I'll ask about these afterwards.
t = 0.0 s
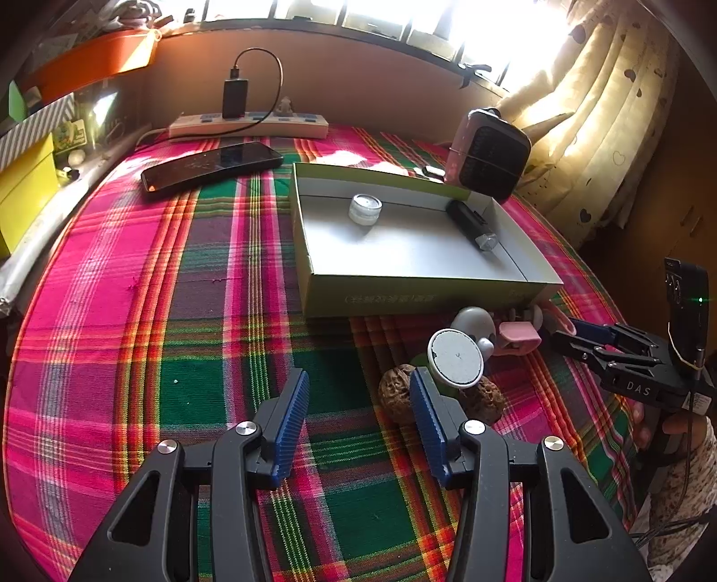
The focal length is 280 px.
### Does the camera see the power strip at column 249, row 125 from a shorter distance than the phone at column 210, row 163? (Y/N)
N.

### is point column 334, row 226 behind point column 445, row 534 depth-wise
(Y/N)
Y.

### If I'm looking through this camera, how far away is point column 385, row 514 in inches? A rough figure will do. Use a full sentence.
In camera coordinates, point column 385, row 514 has a depth of 4 inches.

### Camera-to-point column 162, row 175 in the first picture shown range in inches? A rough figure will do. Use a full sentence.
The range from the camera to point column 162, row 175 in the first picture shown is 8 inches.

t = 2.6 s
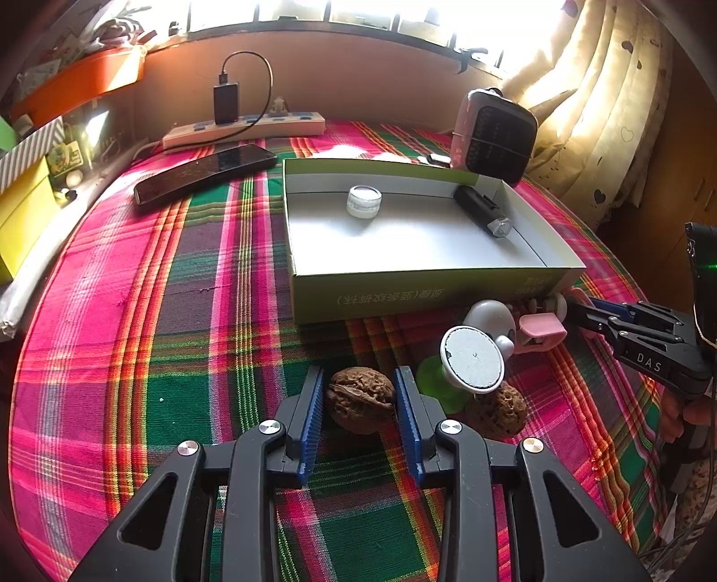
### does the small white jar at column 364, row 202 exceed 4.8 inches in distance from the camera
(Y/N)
Y.

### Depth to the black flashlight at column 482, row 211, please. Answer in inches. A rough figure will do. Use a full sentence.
In camera coordinates, the black flashlight at column 482, row 211 has a depth of 9 inches.

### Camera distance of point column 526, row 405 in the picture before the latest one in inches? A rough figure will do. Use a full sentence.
Relative to the camera, point column 526, row 405 in the picture before the latest one sits at a depth of 6 inches.

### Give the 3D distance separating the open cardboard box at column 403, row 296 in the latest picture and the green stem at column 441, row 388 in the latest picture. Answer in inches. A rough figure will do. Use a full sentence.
The segment joining the open cardboard box at column 403, row 296 in the latest picture and the green stem at column 441, row 388 in the latest picture has a length of 2 inches.

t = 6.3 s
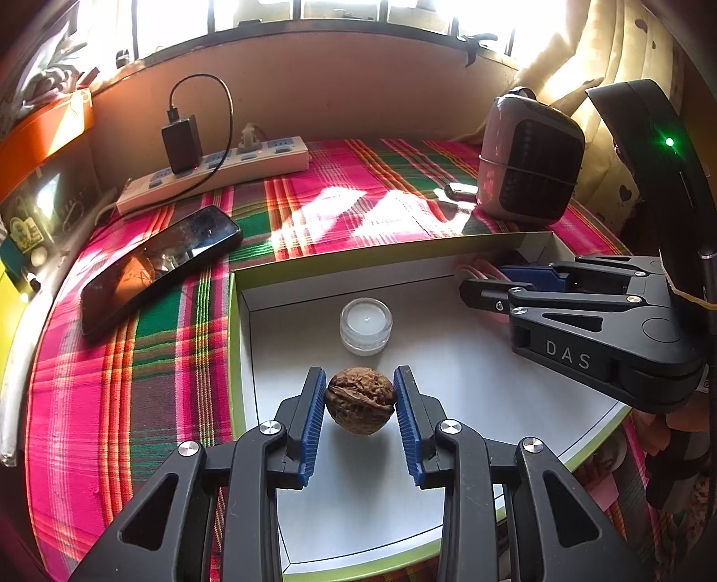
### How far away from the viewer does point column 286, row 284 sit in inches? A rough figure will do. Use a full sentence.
The estimated depth of point column 286, row 284 from the camera is 6 inches.

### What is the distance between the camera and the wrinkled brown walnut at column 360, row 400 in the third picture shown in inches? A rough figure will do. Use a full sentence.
The z-distance from the camera to the wrinkled brown walnut at column 360, row 400 in the third picture shown is 4 inches.

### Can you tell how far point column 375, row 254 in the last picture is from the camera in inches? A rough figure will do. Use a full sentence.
In camera coordinates, point column 375, row 254 in the last picture has a depth of 6 inches.

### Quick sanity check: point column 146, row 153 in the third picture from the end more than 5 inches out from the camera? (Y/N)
Y.

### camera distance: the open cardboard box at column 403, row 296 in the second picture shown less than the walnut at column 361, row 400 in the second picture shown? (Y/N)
N.

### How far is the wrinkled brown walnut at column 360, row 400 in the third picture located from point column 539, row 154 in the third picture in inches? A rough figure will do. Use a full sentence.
The 3D distance between the wrinkled brown walnut at column 360, row 400 in the third picture and point column 539, row 154 in the third picture comes to 10 inches.

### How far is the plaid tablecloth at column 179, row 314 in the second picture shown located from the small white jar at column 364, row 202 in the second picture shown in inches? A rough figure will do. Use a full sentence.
The vector from the plaid tablecloth at column 179, row 314 in the second picture shown to the small white jar at column 364, row 202 in the second picture shown has a length of 6 inches.

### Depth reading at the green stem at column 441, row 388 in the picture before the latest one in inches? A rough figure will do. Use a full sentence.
From where the picture was taken, the green stem at column 441, row 388 in the picture before the latest one is about 5 inches away.

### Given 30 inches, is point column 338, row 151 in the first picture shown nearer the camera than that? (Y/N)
Y.

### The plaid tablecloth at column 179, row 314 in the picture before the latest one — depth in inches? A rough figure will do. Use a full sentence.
The distance from the camera to the plaid tablecloth at column 179, row 314 in the picture before the latest one is 5 inches.

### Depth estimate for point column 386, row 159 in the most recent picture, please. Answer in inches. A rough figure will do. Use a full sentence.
Point column 386, row 159 in the most recent picture sits 13 inches from the camera.

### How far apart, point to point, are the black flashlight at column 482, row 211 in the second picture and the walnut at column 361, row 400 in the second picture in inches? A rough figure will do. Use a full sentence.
The black flashlight at column 482, row 211 in the second picture and the walnut at column 361, row 400 in the second picture sit about 9 inches from each other.

